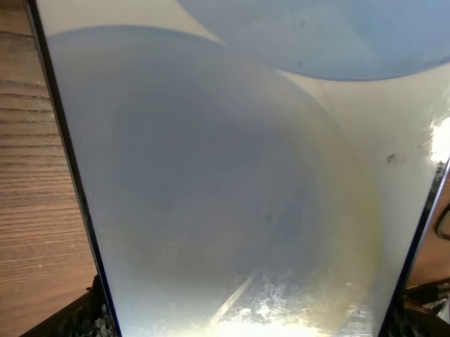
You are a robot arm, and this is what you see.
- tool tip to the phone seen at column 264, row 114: 0.057 m.
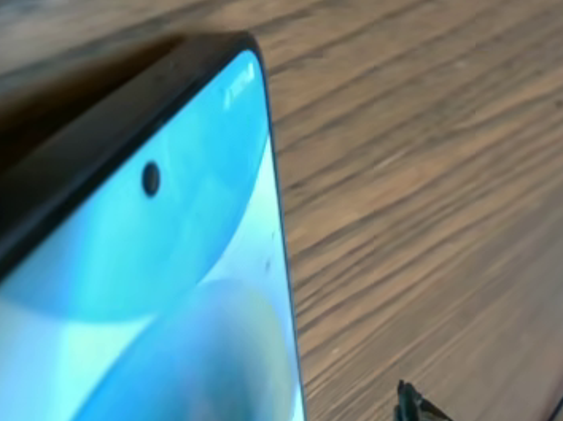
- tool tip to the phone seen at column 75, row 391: 0.045 m.
